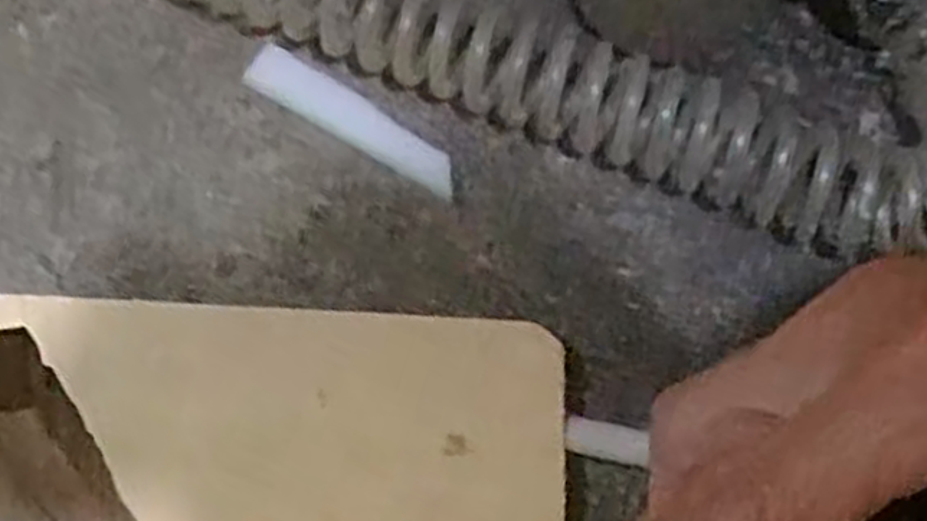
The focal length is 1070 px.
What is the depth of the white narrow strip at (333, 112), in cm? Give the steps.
Endpoints: (252, 60), (451, 175)
Physical size ~ 12.8 cm
Size in the image = sqrt((451 - 252)**2 + (175 - 60)**2) = 230 px
Distance = focal length * physical size / size in the image = 1070 * 12.8 / 230 = 59.5 cm
